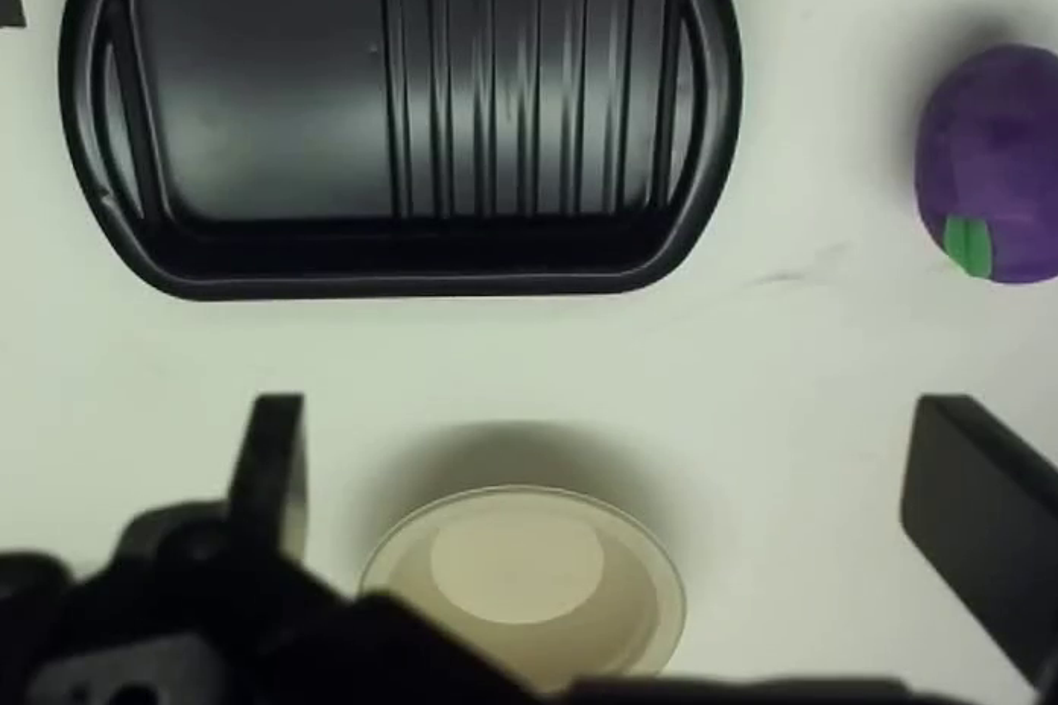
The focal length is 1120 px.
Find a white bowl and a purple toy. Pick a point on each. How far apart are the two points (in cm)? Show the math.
White bowl: pixel (520, 565), depth: about 57.4 cm
Purple toy: pixel (1025, 161), depth: about 39.2 cm
Gap across the image: about 24.2 cm
Depth gap = 57.4 - 39.2 = 18.2 cm
Total distance = sqrt(gap across the image^2 + depth gap^2) = sqrt(24.2^2 + 18.2^2) = 30.3 cm
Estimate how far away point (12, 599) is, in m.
0.10
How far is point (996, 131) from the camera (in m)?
0.40
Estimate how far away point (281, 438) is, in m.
0.14
